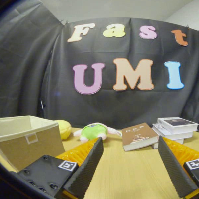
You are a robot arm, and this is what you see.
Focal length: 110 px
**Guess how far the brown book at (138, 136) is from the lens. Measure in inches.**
18.9

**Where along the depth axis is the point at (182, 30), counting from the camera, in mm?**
745

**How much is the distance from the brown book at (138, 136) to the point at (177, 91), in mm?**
671

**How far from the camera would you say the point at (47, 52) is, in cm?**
99.0

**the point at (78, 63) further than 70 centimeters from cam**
yes

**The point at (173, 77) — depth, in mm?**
797

